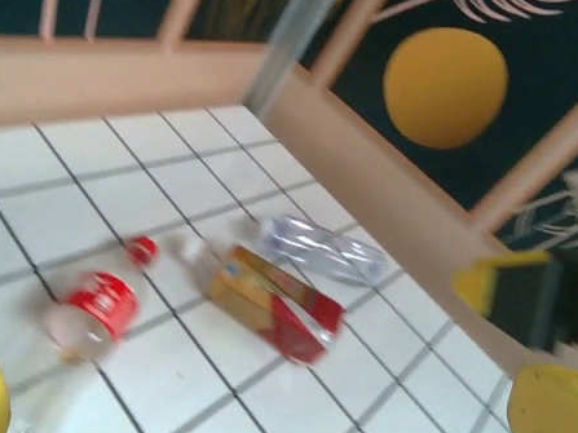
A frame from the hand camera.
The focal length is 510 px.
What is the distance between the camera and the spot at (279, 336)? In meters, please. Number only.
0.532
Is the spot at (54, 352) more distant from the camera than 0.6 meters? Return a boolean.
False
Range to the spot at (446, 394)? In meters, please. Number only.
0.648
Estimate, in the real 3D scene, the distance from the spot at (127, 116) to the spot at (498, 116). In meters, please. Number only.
0.524
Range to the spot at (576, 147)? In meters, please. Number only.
0.692
